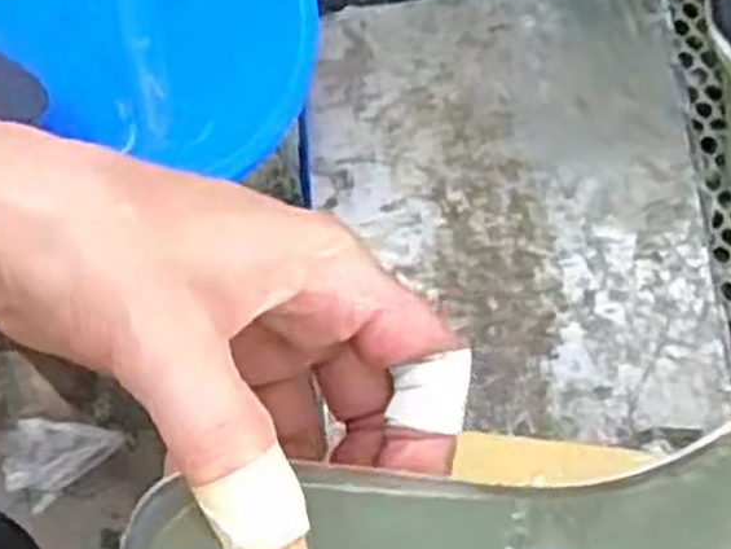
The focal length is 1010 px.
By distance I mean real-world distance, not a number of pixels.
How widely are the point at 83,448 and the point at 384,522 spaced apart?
1.119m

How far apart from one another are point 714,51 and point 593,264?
17.9cm

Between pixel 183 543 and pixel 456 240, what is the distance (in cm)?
45.8

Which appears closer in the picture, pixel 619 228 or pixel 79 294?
pixel 79 294

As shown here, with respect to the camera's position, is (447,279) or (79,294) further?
(447,279)

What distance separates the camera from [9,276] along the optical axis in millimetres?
207

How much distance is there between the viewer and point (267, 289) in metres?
0.218

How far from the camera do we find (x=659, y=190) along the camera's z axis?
64.9cm

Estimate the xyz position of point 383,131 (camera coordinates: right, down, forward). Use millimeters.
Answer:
(9, -88, 652)

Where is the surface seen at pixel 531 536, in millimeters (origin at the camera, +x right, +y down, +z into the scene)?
(33, 53, 202)

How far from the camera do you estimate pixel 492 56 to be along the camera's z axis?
675 millimetres

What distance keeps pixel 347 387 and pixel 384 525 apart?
0.181 feet

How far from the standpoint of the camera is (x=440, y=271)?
2.073ft

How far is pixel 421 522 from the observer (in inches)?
7.97

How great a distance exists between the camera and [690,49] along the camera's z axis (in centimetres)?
70.8

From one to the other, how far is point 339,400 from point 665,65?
0.493 meters

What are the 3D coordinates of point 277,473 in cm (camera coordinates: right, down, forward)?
(-1.6, 3.7, 18.5)

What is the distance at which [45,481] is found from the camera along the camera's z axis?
1236mm

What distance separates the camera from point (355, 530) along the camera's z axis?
0.659 feet

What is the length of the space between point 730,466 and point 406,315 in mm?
74
